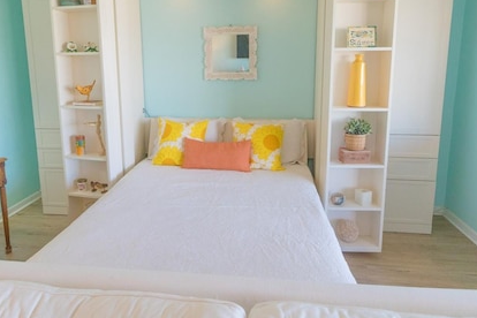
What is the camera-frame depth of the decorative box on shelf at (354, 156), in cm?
250.6
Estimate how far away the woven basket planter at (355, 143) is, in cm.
252.5
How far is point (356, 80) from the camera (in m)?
2.45
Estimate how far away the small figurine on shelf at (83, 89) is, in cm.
279.9
